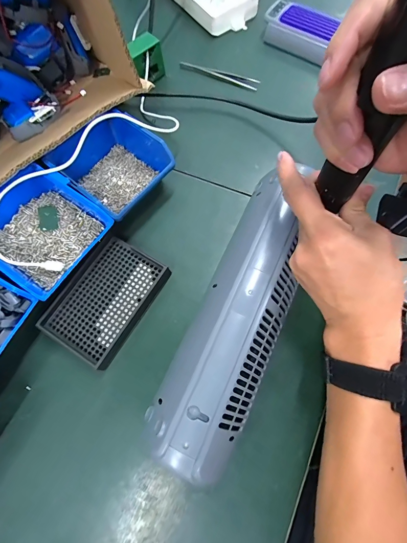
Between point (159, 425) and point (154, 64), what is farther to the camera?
point (154, 64)

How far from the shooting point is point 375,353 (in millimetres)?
216

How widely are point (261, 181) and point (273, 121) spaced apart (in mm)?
130

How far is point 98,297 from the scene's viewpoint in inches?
13.25

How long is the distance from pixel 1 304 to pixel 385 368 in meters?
0.38

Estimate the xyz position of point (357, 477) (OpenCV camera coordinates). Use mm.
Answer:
(113, 151, 212)

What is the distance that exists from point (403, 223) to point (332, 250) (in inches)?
3.39

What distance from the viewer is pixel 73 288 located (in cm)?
34.3

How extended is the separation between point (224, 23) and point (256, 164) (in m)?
0.28

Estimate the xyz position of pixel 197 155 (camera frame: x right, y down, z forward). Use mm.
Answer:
(-8, -164, 407)

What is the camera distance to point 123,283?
0.34 m

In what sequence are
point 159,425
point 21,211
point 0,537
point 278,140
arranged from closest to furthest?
point 159,425 → point 0,537 → point 21,211 → point 278,140

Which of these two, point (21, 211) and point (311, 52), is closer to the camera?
point (21, 211)

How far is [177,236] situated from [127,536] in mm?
318

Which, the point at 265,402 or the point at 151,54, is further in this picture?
the point at 151,54

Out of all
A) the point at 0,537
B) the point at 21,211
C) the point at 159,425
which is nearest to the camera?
the point at 159,425

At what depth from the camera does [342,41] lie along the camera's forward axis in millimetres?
153

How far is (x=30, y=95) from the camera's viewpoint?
397 millimetres

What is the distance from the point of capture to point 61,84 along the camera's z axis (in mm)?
427

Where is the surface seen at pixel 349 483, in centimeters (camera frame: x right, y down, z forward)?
(10.9, 15.8, 21.4)

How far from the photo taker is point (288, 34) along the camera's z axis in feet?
1.50

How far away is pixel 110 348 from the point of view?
0.32m

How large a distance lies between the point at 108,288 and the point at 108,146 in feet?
0.68
